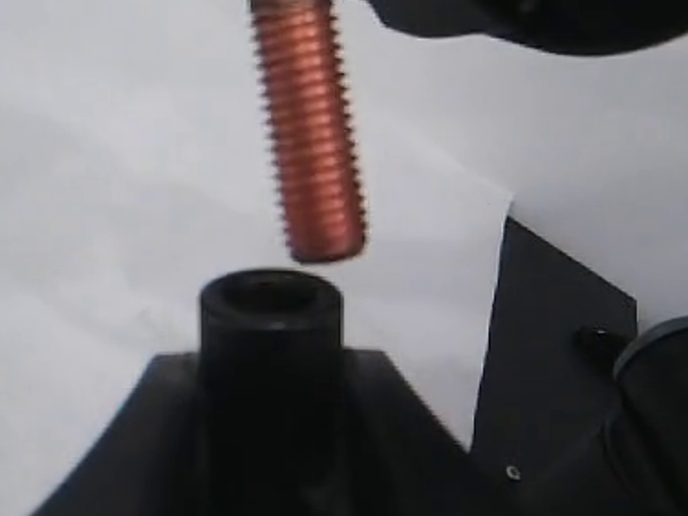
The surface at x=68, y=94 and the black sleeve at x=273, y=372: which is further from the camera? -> The surface at x=68, y=94
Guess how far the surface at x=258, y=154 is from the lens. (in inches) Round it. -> 24 inches
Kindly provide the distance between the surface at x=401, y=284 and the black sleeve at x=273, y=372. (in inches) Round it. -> 18 inches
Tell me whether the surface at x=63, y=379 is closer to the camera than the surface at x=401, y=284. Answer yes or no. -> Yes
